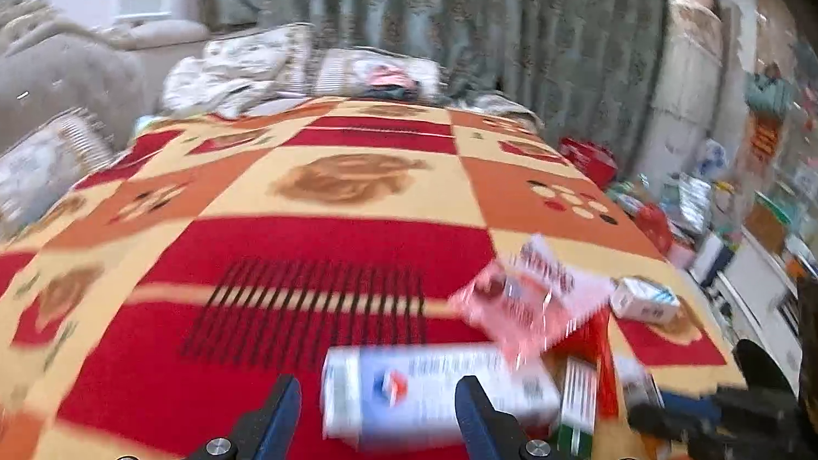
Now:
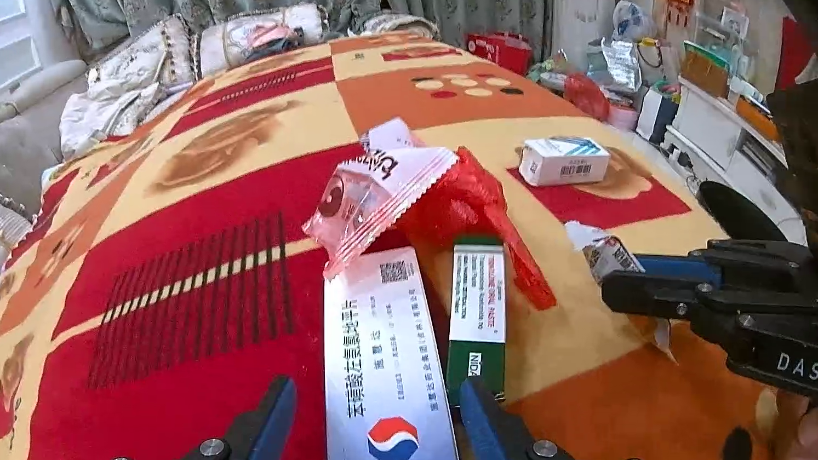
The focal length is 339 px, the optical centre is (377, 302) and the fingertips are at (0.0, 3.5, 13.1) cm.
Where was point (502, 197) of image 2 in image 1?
[607, 325]
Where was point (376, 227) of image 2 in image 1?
[550, 334]
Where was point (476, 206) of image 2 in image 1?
[594, 329]
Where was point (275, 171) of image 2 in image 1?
[410, 227]
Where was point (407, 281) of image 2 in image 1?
[537, 372]
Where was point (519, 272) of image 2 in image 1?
[601, 385]
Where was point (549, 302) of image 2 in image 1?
[614, 412]
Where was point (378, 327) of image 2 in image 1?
[499, 399]
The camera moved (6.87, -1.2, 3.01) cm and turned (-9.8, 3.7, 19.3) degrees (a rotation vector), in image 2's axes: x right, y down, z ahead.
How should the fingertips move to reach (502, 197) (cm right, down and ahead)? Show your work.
Match in image 1: (607, 325)
Lens distortion: too large to triangulate
Depth by eye ≈ 15.6 cm
Right of the camera ≈ 6.3 cm
Down from the camera ≈ -5.3 cm
From the fingertips = (right, down, depth) - fingertips = (6.3, -5.3, 15.6) - (0.0, 3.5, 13.1) = (6.3, -8.8, 2.5) cm
Would closing now pinch that exact spot? no
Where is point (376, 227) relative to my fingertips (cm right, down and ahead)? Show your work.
Match in image 1: (550, 334)
Lens distortion: too large to triangulate
Depth by eye ≈ 14.1 cm
Right of the camera = (x - centre x) × depth / focal length = (376 - 377) × 14.1 / 339 = 0.0 cm
Down from the camera = (y - centre y) × depth / focal length = (227 - 302) × 14.1 / 339 = -3.1 cm
From the fingertips = (right, down, depth) - fingertips = (0.0, -3.1, 14.1) - (0.0, 3.5, 13.1) = (0.0, -6.6, 1.0) cm
Would closing now pinch that exact spot? no
